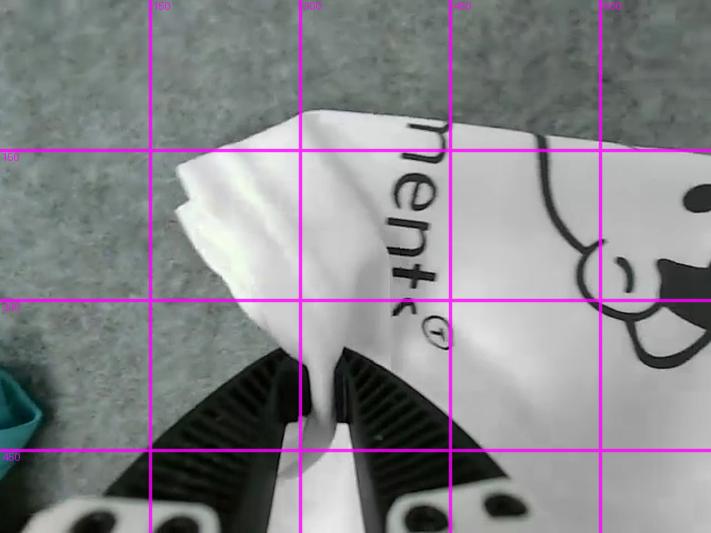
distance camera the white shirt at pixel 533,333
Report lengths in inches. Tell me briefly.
5.9 inches.

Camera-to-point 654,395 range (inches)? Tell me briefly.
Around 5.9 inches.

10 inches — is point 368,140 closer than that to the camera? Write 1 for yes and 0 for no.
1

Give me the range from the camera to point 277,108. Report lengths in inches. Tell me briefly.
5.8 inches from the camera.

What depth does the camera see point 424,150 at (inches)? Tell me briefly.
About 5.8 inches from the camera.

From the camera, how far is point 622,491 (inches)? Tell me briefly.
The depth is 6.0 inches.

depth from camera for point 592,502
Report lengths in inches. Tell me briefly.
Around 6.0 inches.

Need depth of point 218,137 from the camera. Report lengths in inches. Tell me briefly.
The camera is 5.9 inches from point 218,137.

